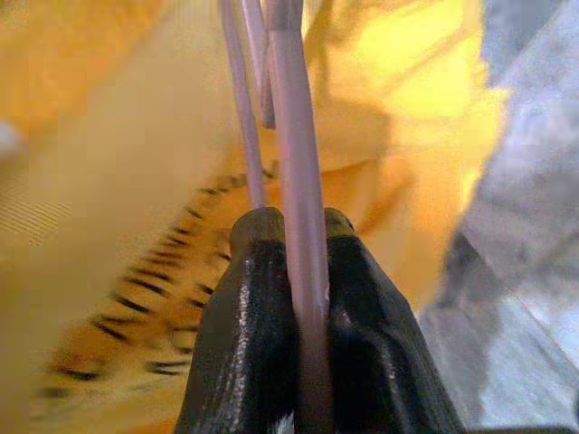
Say which is nearer to the lens: the point at <473, 284> or the point at <324, 390>. Reply in plain English. -> The point at <324, 390> is the nearer one.
does the point at <525, 199> sit further than 80cm away from the lens -> No.
Which is nearer to us in this shot, the point at <486, 367> or the point at <291, 260>? Reply in plain English. -> The nearer one is the point at <291, 260>.
At what distance from the camera does the point at <304, 175> appear? I need it in cm. Reply in plain English. -> I'd estimate 6.3cm.
